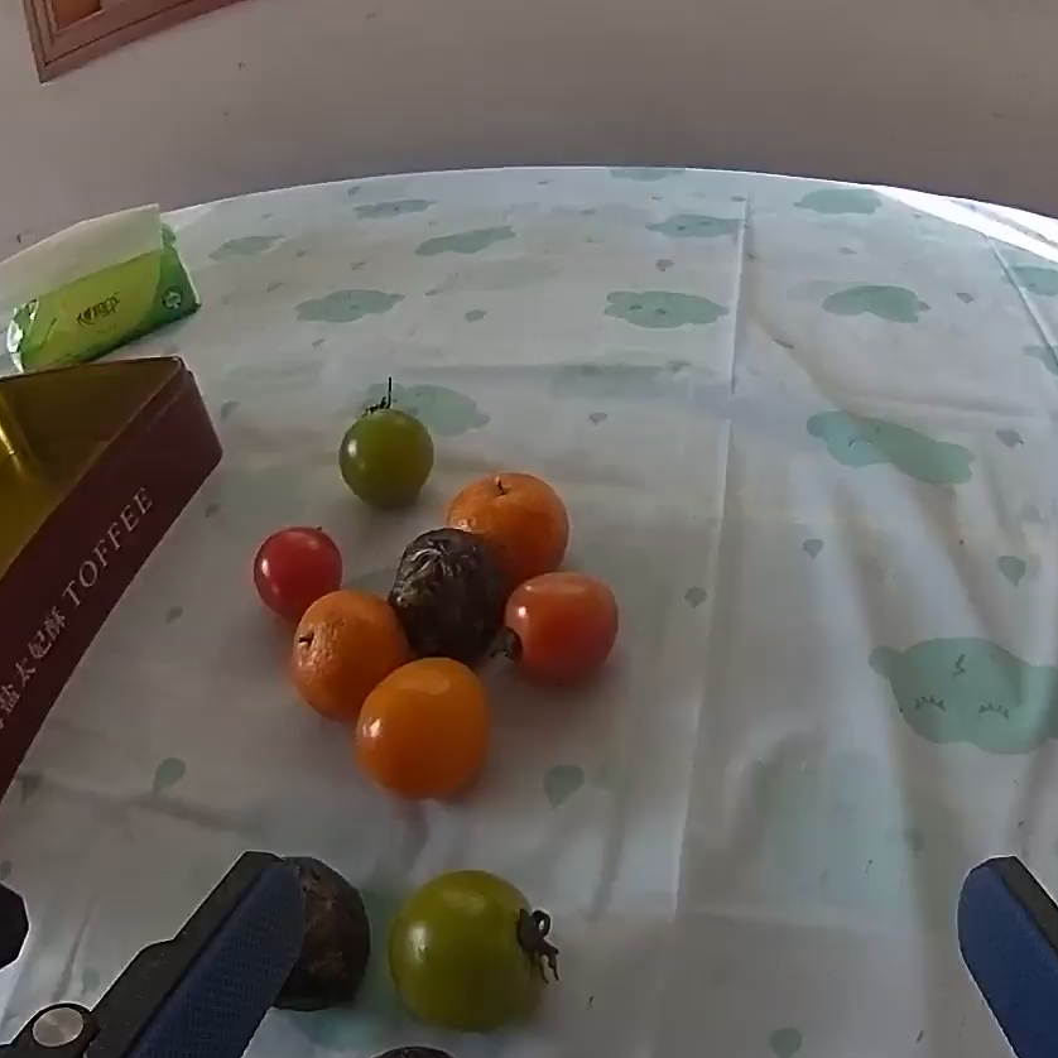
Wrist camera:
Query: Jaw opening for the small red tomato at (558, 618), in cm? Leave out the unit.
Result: 3.1
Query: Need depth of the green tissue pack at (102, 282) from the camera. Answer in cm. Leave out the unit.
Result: 38.1
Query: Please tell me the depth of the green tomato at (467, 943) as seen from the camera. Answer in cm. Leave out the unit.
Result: 15.0
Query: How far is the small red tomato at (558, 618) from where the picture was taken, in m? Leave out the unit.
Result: 0.216
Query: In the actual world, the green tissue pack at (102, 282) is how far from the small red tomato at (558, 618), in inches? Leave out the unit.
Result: 16.7
